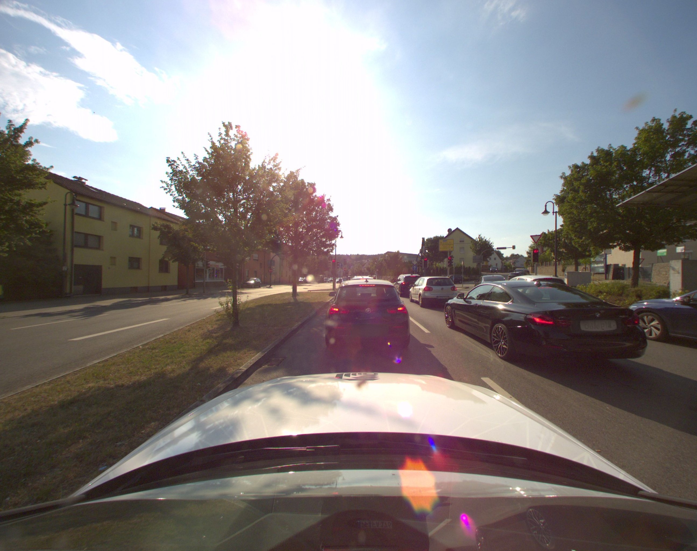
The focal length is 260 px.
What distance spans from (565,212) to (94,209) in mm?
31225

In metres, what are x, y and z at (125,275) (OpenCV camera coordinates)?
(-19.03, 0.11, 21.77)

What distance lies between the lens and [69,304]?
14927 mm

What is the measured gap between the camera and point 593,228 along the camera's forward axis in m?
12.5

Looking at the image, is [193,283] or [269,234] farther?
[193,283]

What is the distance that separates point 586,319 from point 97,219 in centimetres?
2760

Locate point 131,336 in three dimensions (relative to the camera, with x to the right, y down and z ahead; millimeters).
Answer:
(-5808, 1605, 6836)

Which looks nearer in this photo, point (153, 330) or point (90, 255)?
point (153, 330)

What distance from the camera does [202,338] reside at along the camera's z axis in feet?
19.4

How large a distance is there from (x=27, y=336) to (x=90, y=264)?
15750mm

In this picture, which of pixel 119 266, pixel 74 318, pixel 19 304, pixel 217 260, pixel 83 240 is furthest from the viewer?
pixel 217 260

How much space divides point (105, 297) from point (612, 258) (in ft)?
213

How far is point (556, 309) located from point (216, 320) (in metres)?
8.77

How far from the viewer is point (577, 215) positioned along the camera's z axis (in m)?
13.0

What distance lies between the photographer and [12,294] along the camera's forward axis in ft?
49.2

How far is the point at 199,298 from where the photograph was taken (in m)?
19.5

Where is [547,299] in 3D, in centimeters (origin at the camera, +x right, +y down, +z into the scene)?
(336, 44, 451)

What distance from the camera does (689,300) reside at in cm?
522

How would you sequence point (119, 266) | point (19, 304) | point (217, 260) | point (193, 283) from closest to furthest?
point (19, 304) → point (119, 266) → point (193, 283) → point (217, 260)

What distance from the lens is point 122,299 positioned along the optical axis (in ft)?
58.8

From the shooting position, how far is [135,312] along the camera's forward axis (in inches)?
467

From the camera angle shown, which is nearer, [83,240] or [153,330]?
[153,330]

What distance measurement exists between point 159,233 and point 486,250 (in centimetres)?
5276
